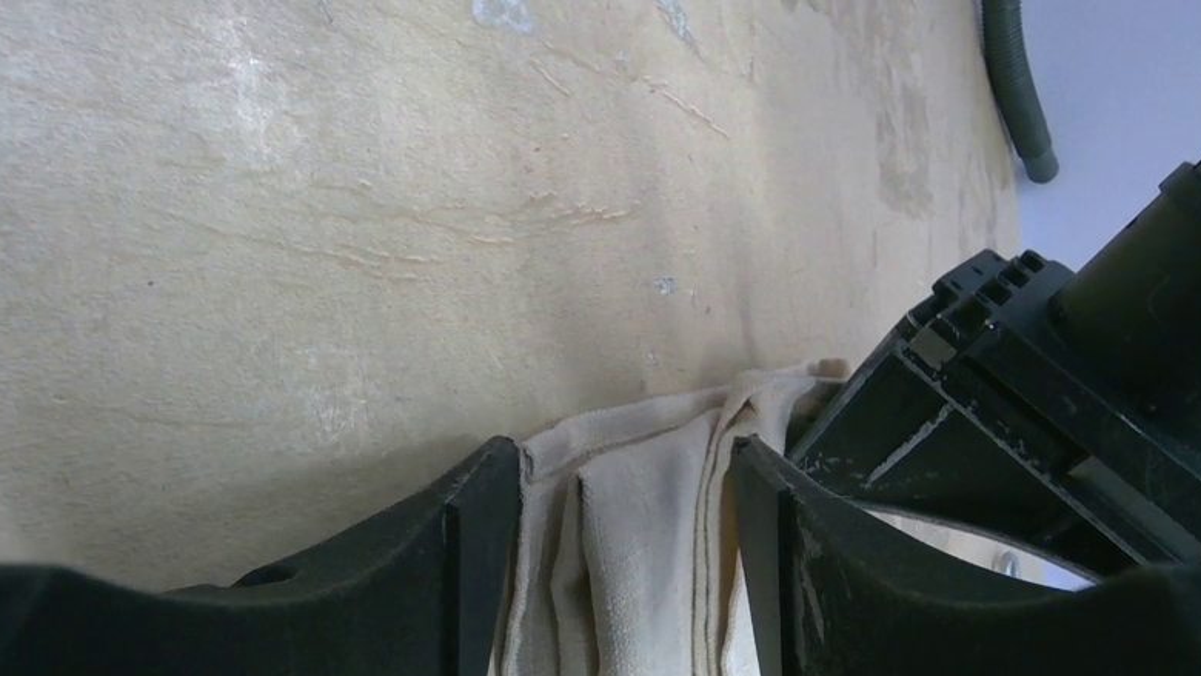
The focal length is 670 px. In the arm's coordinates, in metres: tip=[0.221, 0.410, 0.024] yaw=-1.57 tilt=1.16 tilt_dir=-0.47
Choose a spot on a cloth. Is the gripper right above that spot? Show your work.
Cloth: pixel (627, 639)
Going straight down, the gripper lands at: (562, 446)
Gap right in the picture ≈ 0.010 m
Gap up in the picture ≈ -0.046 m
Picture right, in the arm's axes = (cos(yaw), sin(yaw)) = (cos(-1.57), sin(-1.57)) = (0.001, -1.000)
Picture up, in the arm's axes = (-sin(yaw), cos(yaw)) = (1.000, 0.001)
Move = gap right × picture right + gap up × picture up = 0.010 × (0.001, -1.000) + (-0.046) × (1.000, 0.001) = (-0.046, -0.010) m
Goal = tip + move = (0.221, 0.410) + (-0.046, -0.010) = (0.175, 0.400) m
Length of the move = √((-0.046)² + (-0.010)²) = 0.047 m
Lined up (within 0.02 m)? 0.047 ≥ 0.02, so no
